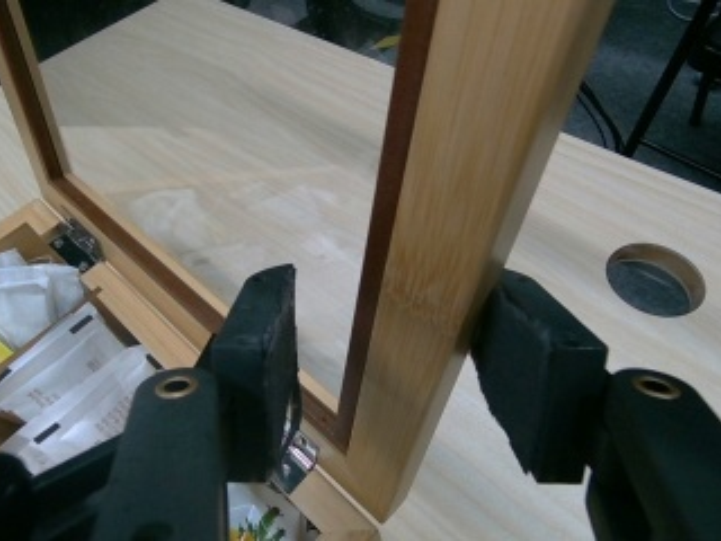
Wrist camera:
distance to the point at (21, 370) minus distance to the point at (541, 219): -11.8 cm
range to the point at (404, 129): 6.7 cm
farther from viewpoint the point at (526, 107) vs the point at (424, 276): the point at (424, 276)
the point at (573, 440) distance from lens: 7.5 cm
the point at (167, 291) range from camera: 18.6 cm
